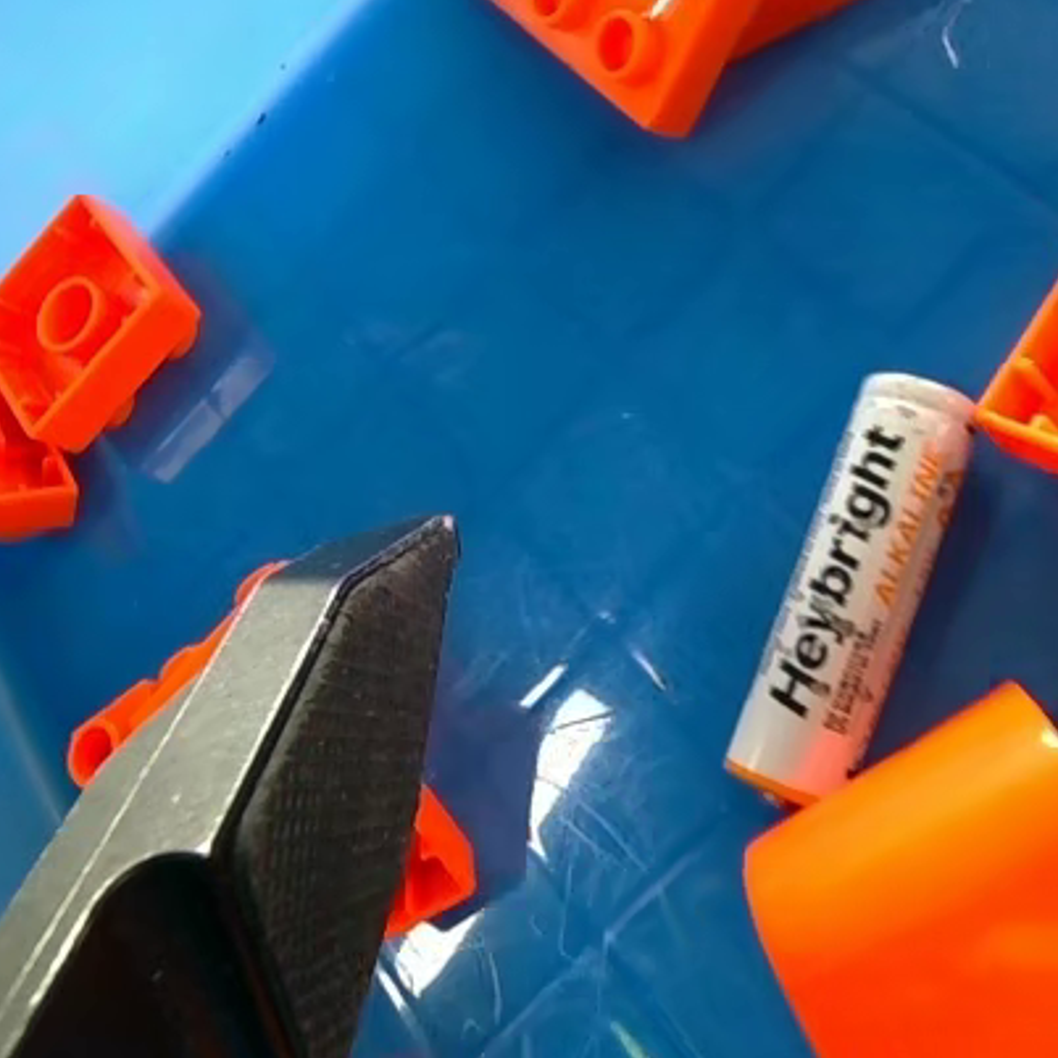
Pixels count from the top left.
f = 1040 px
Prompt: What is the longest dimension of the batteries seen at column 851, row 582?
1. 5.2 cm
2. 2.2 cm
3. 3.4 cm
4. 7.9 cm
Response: 1.

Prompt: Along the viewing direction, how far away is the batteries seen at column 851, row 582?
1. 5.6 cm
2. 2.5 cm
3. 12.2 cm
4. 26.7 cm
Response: 3.

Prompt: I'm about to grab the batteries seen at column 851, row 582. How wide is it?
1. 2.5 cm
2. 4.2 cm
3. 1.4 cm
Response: 3.

